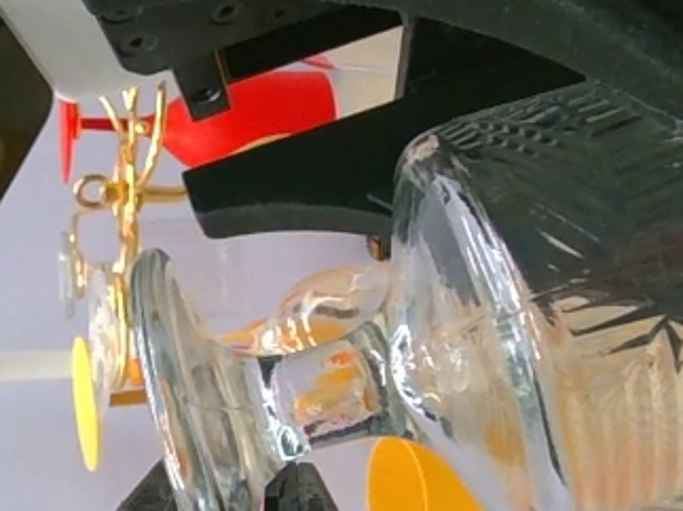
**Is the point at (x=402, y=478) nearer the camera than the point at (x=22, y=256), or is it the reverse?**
The point at (x=402, y=478).

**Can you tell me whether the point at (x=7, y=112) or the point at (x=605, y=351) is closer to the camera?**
The point at (x=605, y=351).

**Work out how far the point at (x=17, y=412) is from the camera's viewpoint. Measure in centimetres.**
About 79.7 centimeters.

